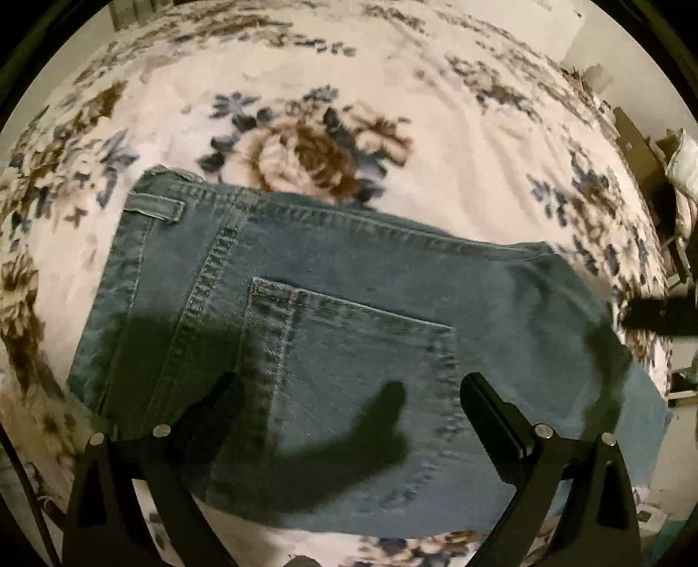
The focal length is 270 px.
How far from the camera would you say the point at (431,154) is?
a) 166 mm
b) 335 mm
a
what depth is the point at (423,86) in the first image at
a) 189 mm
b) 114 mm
a
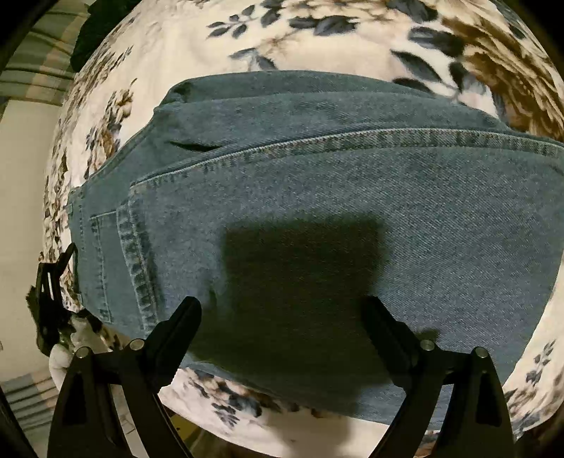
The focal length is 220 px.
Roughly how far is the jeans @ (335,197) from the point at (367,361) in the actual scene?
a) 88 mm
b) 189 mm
a
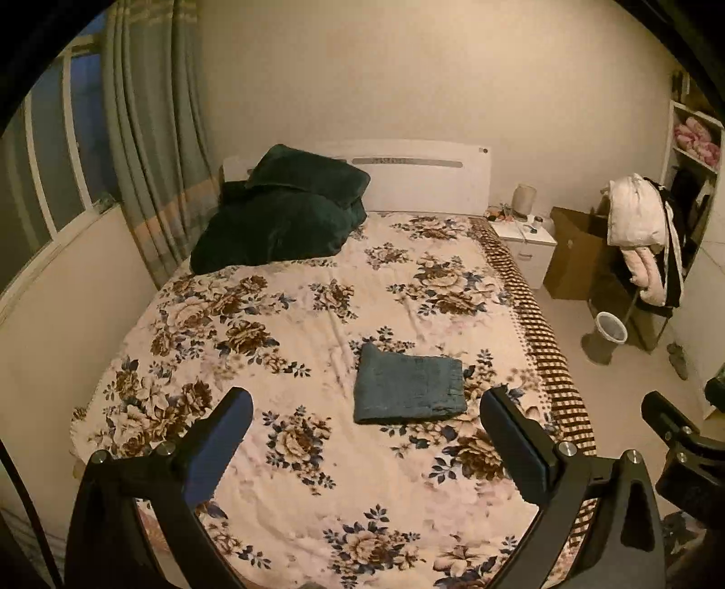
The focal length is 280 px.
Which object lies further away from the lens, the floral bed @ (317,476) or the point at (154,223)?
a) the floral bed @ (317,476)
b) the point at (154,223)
b
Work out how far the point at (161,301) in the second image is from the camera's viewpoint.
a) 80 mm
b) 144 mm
b
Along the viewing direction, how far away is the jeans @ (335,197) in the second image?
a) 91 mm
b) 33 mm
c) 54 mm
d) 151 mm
a
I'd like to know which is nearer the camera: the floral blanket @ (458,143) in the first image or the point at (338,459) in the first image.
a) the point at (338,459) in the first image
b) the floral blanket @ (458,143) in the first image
a
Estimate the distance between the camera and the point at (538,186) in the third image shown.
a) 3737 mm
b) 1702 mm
b
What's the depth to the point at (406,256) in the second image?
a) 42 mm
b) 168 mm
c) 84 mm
c
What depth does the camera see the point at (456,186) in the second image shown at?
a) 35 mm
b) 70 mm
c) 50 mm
b
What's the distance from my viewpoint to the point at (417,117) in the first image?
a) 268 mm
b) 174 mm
b
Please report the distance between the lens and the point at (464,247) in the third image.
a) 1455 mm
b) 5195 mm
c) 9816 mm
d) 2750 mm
a
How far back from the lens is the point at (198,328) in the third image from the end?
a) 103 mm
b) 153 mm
a
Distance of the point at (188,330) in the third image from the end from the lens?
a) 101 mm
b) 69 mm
a
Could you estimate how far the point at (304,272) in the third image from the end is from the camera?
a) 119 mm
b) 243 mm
a
